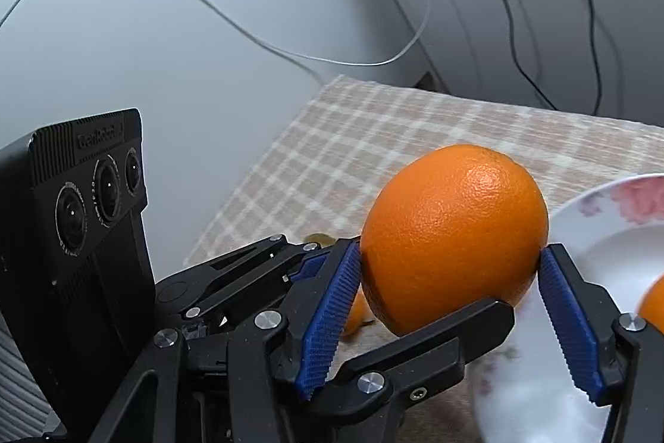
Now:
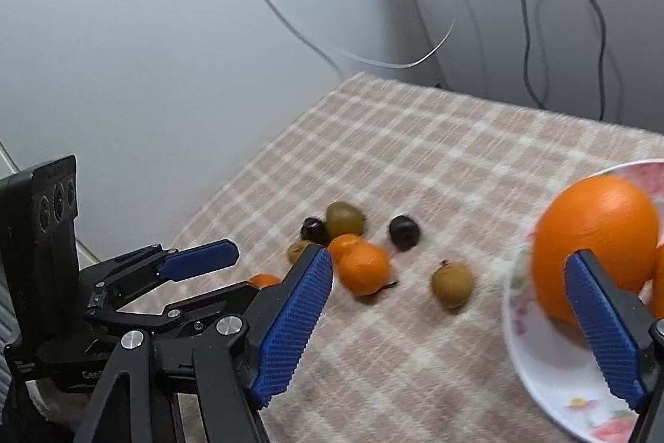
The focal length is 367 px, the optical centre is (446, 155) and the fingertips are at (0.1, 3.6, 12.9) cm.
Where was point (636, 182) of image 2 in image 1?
[624, 201]
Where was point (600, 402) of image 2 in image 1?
out of view
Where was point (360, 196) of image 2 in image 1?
[337, 222]
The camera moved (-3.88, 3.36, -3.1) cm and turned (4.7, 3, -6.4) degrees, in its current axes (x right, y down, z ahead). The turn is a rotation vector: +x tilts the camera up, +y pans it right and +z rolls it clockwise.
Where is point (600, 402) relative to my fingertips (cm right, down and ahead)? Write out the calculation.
In image 1: out of view, so can't triangulate
Depth ≈ 13.2 cm
Right of the camera ≈ 7.2 cm
Down from the camera ≈ 11.6 cm
Offset = (right, down, depth) - fingertips = (7.2, 11.6, 13.2) - (0.1, 3.6, 12.9) = (7.1, 8.0, 0.3) cm
Is that point where the fingertips would close? no
